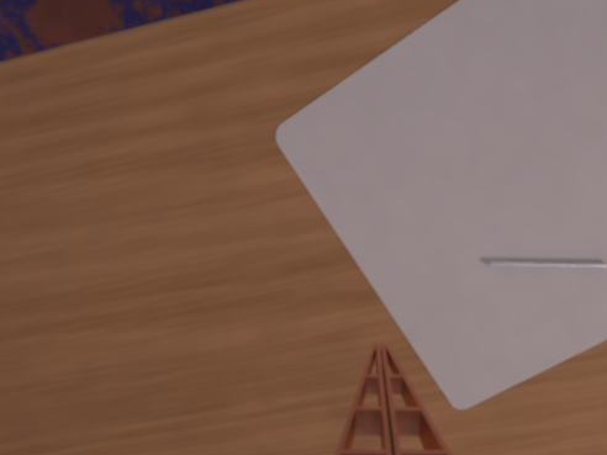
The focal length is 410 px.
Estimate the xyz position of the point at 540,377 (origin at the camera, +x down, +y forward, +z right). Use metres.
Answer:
(0.103, 0.260, 0.163)

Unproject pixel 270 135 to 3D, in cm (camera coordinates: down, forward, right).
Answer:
(-5.2, 24.6, -1.7)

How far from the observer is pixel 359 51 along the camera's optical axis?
0.23 meters

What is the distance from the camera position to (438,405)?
27.4 centimetres

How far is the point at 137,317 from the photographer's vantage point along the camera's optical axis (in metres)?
0.29

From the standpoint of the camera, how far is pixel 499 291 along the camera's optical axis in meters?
0.25

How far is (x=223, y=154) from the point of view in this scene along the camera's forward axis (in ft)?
0.83

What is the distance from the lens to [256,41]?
0.23 metres

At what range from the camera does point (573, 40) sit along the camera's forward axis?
212 mm

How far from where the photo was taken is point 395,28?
224 mm

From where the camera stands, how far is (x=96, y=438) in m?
0.32
